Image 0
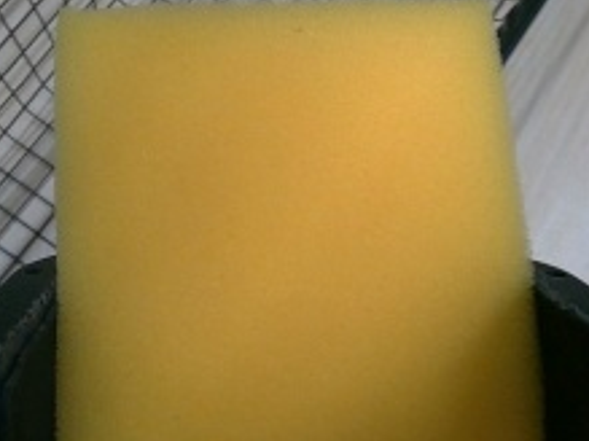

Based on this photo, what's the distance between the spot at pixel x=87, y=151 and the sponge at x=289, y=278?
33 mm
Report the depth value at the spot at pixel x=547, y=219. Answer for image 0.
260 mm
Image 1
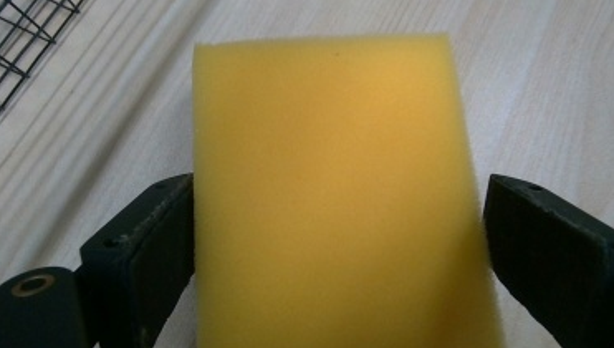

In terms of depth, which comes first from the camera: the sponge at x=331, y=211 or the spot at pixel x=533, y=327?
the sponge at x=331, y=211
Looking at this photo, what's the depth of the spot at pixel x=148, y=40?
123 mm
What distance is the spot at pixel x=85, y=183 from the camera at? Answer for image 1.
114 mm
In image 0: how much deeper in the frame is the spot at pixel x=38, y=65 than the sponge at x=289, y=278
167 mm
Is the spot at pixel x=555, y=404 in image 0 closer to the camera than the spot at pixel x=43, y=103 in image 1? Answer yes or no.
yes
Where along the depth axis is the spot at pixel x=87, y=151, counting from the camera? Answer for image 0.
79 mm
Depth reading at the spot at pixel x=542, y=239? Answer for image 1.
74 mm
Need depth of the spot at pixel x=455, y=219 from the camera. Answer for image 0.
85 mm
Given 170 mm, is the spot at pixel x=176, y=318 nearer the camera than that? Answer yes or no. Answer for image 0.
yes
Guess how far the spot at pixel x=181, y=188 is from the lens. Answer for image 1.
84 mm
